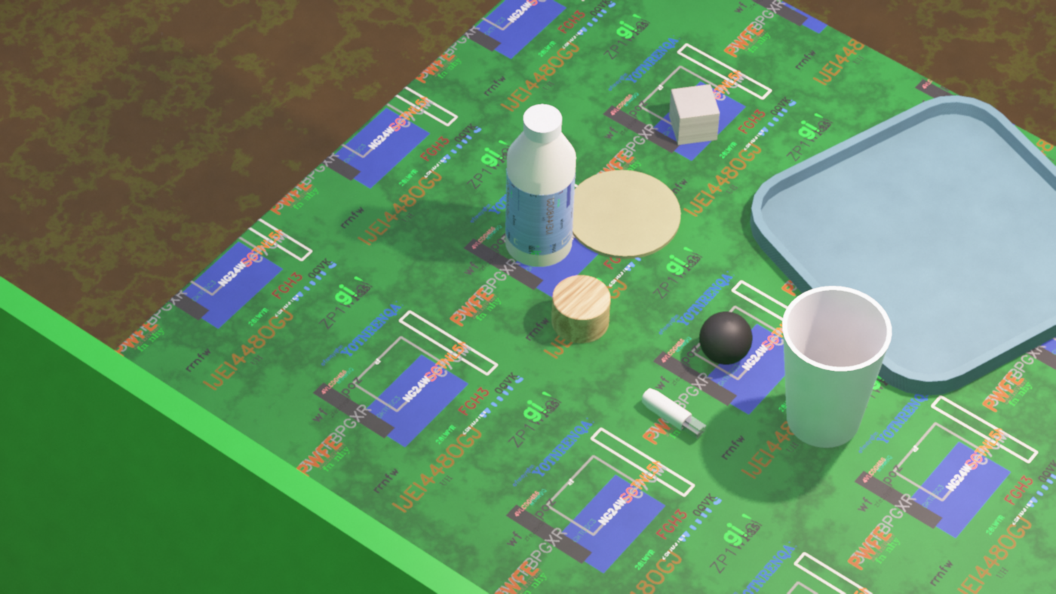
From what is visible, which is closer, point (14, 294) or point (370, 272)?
point (14, 294)

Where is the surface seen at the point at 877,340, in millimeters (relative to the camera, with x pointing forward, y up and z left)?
(2373, -33, -269)

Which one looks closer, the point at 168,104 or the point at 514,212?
the point at 514,212

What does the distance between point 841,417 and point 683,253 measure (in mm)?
236

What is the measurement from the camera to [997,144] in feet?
8.61

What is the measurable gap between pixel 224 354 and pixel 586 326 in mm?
291

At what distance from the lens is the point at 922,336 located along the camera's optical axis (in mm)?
2486

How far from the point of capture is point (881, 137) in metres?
2.62

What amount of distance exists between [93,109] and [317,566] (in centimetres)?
184.3

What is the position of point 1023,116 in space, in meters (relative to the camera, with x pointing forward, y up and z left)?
(3.813, 0.224, -0.614)

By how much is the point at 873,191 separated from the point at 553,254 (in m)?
0.28

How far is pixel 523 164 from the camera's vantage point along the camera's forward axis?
2.45 meters

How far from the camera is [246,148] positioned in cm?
375.4

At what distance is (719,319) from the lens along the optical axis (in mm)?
2443

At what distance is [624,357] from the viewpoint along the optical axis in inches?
97.25

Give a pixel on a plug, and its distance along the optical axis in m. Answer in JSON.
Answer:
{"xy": [673, 413], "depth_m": 2.417}

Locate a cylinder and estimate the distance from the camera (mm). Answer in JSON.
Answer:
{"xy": [581, 309], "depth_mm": 2461}

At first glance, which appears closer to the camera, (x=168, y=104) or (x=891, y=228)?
(x=891, y=228)

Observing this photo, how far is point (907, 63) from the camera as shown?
386.7 centimetres
